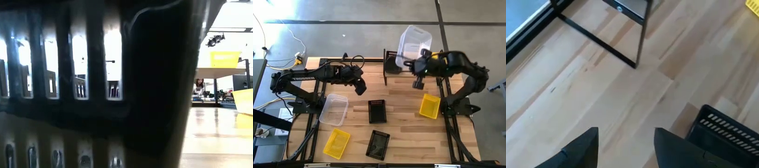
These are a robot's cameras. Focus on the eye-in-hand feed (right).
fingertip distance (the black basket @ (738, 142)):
28.3 cm
